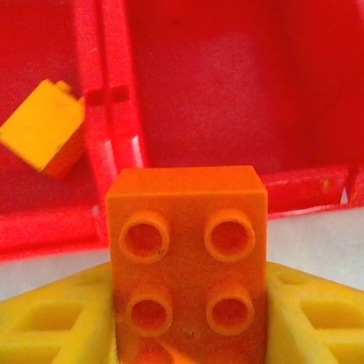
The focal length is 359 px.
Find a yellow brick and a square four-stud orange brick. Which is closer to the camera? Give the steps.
Yellow brick: at (39, 125), depth ≈ 17.9 cm
Square four-stud orange brick: at (186, 237), depth ≈ 7.1 cm
Comparison: 7.1 < 17.9
Answer: square four-stud orange brick
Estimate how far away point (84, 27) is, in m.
0.14
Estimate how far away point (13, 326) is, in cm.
6.2
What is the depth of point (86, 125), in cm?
13.5
